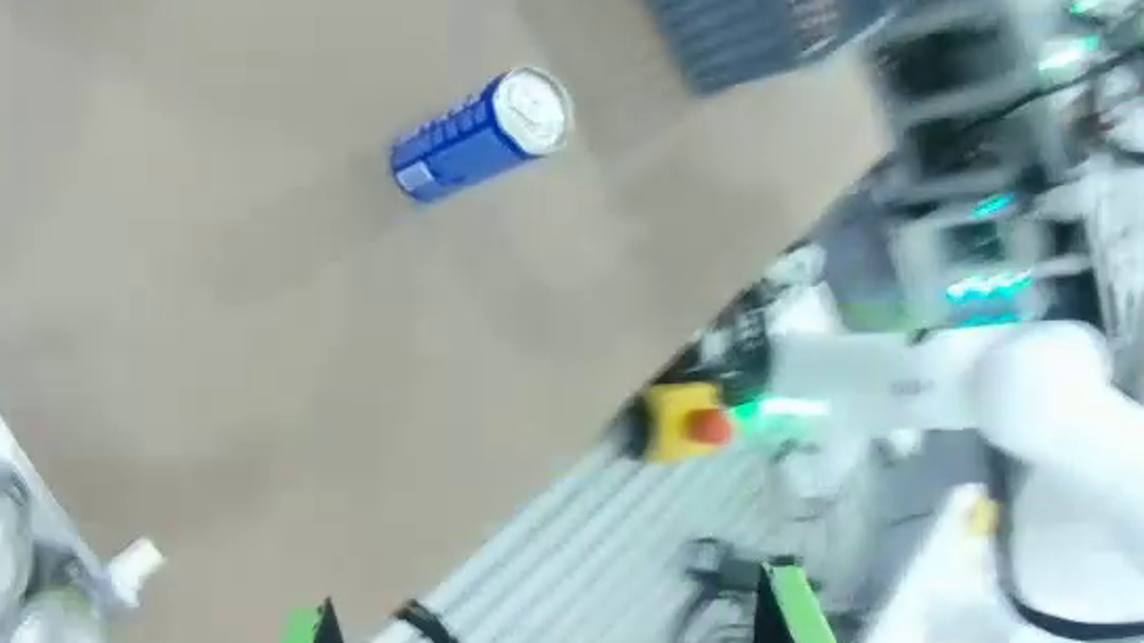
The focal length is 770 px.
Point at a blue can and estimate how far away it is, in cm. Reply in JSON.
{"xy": [513, 123], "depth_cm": 40.3}
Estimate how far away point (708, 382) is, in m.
0.818
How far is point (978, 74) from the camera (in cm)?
214.5
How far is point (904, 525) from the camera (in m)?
1.155
